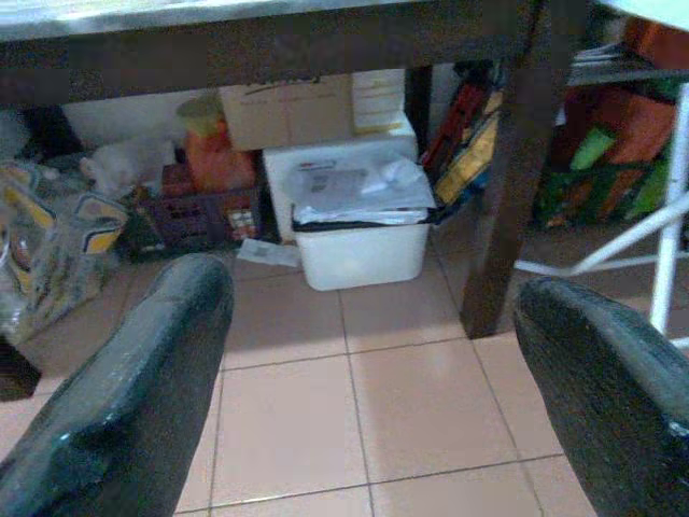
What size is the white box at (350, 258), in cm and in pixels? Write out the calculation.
Real size ≈ 27.8 cm
Endpoints: (303, 261), (423, 254)
Apparent size = √((423 − 303)² + (261 − 254)²) = 120 px
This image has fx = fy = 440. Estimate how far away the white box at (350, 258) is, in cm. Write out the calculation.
Depth = focal length × real size / apparent size = 440 × 27.8 / 120 = 101.9 cm
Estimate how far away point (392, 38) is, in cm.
52.1
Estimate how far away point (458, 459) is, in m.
0.788
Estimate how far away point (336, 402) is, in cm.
87.2
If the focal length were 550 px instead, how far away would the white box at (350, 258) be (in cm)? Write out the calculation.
Depth = focal length × real size / apparent size = 550 × 27.8 / 120 = 127.4 cm
